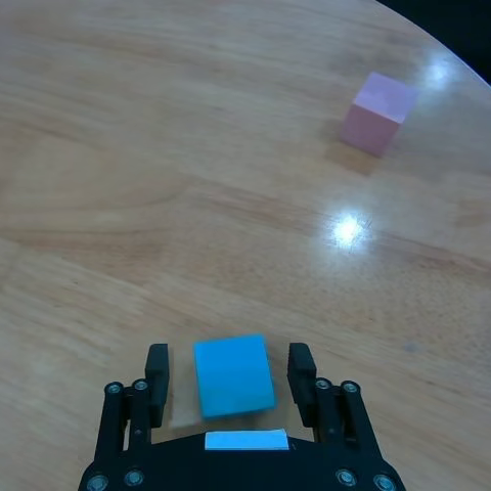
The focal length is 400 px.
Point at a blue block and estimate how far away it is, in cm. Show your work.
Position in the image: (234, 381)
Opposite edges: (229, 339), (239, 414)
Size in pixels = √((239 − 229)² + (414 − 339)²) = 76 px
Physical size ≈ 3.0 cm
Distance from the camera = focal length × physical size ÷ size in pixels = 400 × 3.0 ÷ 76 = 15.8 cm
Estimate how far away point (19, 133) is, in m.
0.260
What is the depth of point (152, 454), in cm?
10.3
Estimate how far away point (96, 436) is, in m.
0.182
